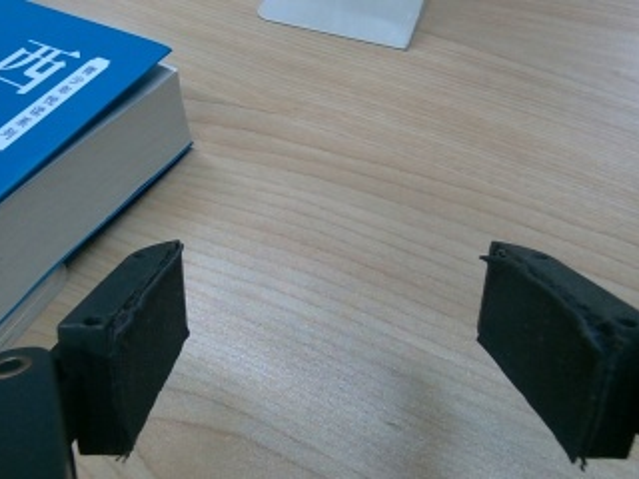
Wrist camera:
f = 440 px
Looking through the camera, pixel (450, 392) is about 0.128 m away.
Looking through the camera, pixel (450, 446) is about 0.120 m away.
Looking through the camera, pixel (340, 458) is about 0.118 m away.
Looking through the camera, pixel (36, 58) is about 0.137 m away.
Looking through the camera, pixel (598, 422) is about 0.068 m away.
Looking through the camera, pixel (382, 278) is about 0.147 m away.
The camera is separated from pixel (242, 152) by 0.176 m.
